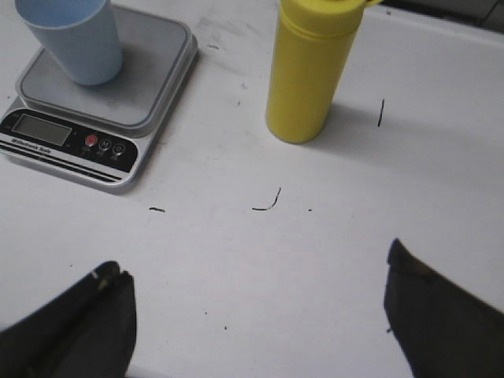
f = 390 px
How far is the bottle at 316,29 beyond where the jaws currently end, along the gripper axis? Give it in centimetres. 19.5 centimetres
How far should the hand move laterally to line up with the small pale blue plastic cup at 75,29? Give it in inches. 5.6 inches to the left
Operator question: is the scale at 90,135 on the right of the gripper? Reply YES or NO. NO
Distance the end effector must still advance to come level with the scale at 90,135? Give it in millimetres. 272 millimetres
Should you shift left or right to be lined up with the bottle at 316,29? right
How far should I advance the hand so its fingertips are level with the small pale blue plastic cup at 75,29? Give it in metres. 0.232 metres
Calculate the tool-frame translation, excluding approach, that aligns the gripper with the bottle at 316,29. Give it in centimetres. 4.2 centimetres to the right, 7.4 centimetres up
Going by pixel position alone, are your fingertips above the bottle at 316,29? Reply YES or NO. NO
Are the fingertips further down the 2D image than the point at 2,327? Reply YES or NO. NO
